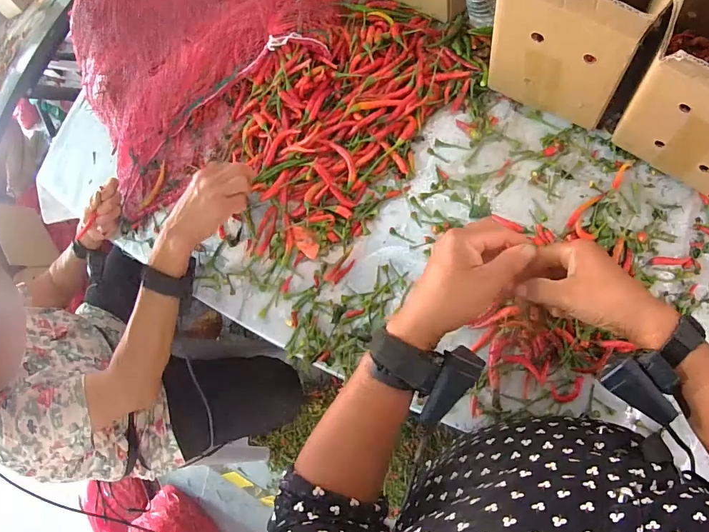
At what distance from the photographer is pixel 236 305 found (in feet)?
1.817

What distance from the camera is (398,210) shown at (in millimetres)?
523

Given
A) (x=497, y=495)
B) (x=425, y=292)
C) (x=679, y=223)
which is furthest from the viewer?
(x=679, y=223)

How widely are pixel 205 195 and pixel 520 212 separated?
377 millimetres

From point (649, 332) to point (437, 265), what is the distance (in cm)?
17.5

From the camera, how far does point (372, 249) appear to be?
52.1 centimetres

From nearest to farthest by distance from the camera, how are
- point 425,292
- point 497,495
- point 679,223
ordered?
point 497,495 < point 425,292 < point 679,223

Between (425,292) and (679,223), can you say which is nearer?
(425,292)

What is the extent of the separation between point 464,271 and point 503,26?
0.895ft

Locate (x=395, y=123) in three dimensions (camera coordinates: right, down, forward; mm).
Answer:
(45, -177, 529)

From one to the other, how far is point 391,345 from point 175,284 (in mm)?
314

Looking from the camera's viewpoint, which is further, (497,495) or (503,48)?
(503,48)

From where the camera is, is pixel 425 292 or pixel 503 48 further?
pixel 503 48

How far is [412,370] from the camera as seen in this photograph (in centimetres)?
32.2

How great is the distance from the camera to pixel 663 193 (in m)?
0.439

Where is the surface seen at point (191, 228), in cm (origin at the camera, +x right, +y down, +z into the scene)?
(-19.7, -4.4, 49.8)

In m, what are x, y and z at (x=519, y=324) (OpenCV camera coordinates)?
(0.173, 0.062, 0.437)

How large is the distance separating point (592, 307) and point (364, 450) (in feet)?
0.695

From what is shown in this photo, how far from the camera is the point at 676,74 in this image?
286 millimetres

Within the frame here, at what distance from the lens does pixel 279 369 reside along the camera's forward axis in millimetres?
893

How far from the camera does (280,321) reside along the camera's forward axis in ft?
1.751

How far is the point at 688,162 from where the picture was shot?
384mm

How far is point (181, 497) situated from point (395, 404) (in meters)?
1.227
